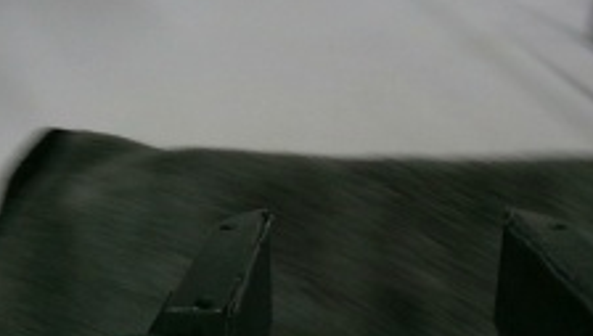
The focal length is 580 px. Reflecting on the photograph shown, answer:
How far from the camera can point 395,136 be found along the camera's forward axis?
0.673 ft

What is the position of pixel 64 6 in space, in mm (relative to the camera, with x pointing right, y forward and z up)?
(-102, 268, 71)

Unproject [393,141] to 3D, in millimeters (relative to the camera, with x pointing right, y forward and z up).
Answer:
(35, 204, 9)

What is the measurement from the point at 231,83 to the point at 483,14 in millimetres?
109

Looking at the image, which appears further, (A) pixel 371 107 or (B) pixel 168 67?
(B) pixel 168 67

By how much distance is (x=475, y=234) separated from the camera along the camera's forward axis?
0.515 ft

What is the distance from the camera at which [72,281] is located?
0.161m

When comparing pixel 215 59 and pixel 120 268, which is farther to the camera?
pixel 215 59

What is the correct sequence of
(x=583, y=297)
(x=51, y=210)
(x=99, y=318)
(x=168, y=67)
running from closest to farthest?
(x=583, y=297) → (x=99, y=318) → (x=51, y=210) → (x=168, y=67)

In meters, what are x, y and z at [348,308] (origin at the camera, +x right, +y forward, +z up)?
(0.013, 0.146, -0.036)

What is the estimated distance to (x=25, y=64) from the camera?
0.245 metres

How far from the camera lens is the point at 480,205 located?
6.41 inches

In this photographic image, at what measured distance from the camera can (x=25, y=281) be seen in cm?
16.1

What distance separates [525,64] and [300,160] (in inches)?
4.16

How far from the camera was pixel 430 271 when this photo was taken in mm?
150

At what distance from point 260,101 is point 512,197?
10.0cm

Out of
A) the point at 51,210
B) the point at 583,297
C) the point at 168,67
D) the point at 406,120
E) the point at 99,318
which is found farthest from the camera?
the point at 168,67

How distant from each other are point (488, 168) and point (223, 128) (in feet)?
0.314

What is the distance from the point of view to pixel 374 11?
0.249 meters

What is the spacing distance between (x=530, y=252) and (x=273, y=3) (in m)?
0.197

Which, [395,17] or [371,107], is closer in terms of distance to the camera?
[371,107]

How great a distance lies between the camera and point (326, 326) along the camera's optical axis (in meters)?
0.143

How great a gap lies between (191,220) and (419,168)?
0.069 metres
